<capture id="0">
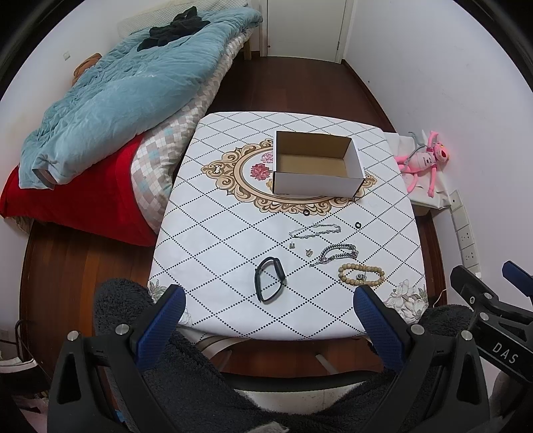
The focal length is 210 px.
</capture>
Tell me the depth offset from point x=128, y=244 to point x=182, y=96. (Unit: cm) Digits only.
-33.0

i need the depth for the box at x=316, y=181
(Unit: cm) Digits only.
37.0

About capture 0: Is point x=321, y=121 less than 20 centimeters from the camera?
no

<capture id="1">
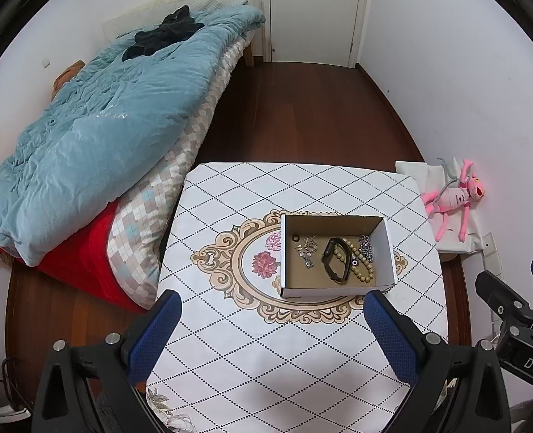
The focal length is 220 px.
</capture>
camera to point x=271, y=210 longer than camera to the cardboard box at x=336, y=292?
yes

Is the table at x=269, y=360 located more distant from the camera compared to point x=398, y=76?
no

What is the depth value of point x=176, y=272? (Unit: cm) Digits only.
37.5

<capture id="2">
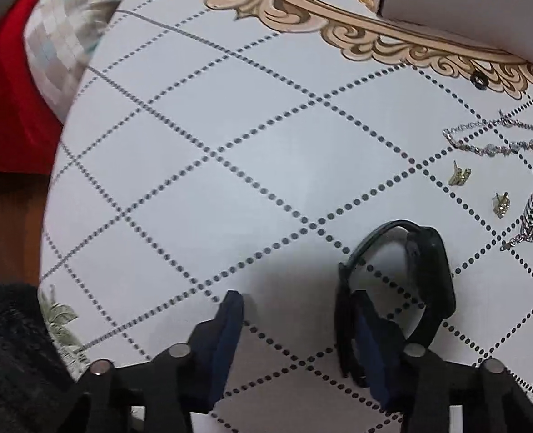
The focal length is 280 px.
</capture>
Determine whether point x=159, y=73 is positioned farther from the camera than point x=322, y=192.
yes

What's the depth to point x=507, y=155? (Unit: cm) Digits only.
11.7

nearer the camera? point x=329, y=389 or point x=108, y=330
point x=329, y=389

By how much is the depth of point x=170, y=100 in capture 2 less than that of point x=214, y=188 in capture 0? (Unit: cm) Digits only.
27.1

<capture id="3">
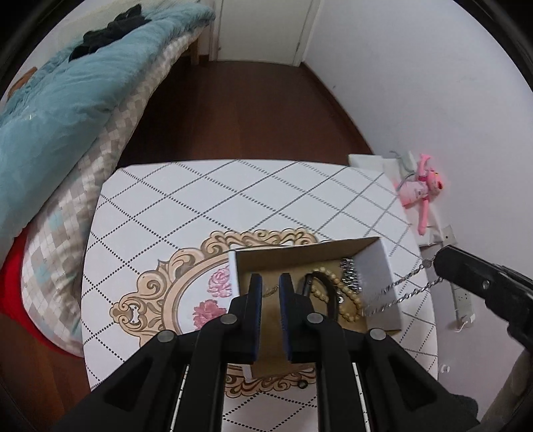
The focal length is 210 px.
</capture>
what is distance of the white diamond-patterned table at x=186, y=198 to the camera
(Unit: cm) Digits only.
27.5

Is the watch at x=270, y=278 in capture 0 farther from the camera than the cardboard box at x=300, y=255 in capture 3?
yes

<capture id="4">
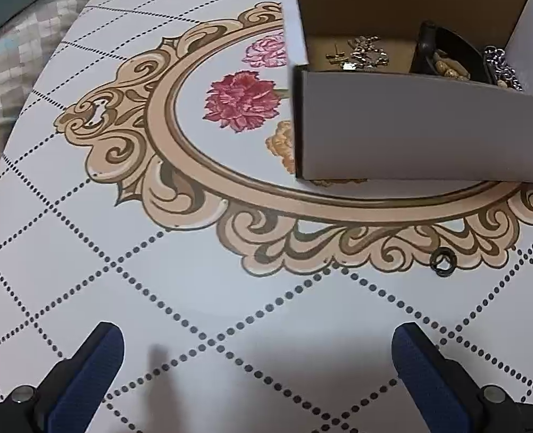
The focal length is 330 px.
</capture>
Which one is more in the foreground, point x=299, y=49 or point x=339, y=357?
point x=299, y=49

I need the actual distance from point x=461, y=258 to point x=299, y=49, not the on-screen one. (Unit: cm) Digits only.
11.6

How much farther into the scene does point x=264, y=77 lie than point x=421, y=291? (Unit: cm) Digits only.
5.5

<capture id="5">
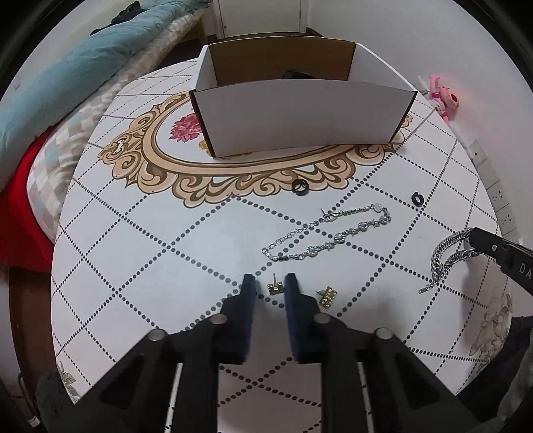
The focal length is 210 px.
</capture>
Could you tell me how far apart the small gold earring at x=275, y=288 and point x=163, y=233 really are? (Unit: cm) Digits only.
9.3

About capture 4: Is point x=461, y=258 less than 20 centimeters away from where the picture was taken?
yes

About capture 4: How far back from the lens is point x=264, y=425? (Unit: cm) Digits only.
11.4

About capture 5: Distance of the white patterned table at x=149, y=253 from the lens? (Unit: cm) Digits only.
13.8

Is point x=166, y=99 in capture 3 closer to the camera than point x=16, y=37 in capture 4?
no

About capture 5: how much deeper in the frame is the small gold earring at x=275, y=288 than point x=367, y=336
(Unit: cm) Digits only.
5.9

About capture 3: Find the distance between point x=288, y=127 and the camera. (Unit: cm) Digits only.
108.0

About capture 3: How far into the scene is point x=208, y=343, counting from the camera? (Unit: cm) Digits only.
6.6

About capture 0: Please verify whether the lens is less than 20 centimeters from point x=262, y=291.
no

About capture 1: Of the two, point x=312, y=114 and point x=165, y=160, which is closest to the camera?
point x=165, y=160

